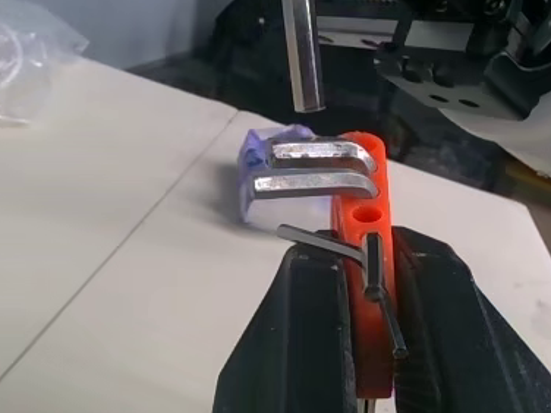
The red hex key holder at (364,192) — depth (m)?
0.090
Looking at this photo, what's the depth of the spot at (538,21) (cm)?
13.8
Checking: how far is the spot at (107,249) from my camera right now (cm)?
39.8
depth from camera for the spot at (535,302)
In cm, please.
51.1
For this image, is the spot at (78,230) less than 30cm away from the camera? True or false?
false
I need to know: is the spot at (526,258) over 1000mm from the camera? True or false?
false
